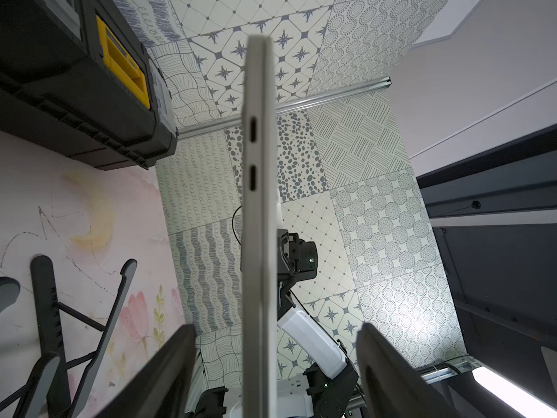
The spot at 153,186 appears at a camera distance of 77.0 cm.
The spot at 448,156 and the spot at 156,291 are 229.9 cm apart.
Along the camera's viewing axis, the spot at 87,372 is 32.0 cm out.
The picture puts the spot at 370,232 at a depth of 87.6 cm.
From where the picture was taken, the spot at 448,156 is about 197.9 cm away.
Relative to the camera, the spot at 550,35 sits at a depth of 111.5 cm.
Straight-line distance, the spot at 87,372 to the spot at 550,35: 201.3 cm.
